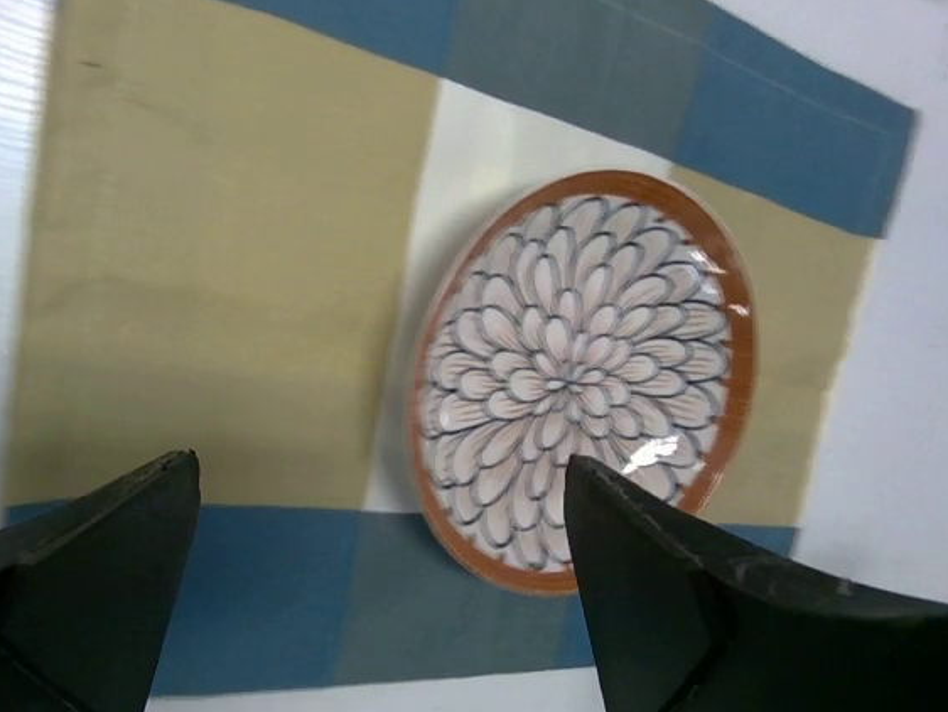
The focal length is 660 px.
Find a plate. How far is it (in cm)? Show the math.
Pixel: (589, 329)
Edge pixels: (550, 594), (616, 171)
Size in pixels = √((616 - 550)² + (594 - 171)²) = 428 px
Actual size ≈ 20.2 cm
Depth = focal length × actual size / size in pixels = 660 × 20.2 / 428 = 31.1 cm
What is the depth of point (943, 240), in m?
0.455
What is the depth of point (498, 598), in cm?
35.6
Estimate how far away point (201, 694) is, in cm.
29.9
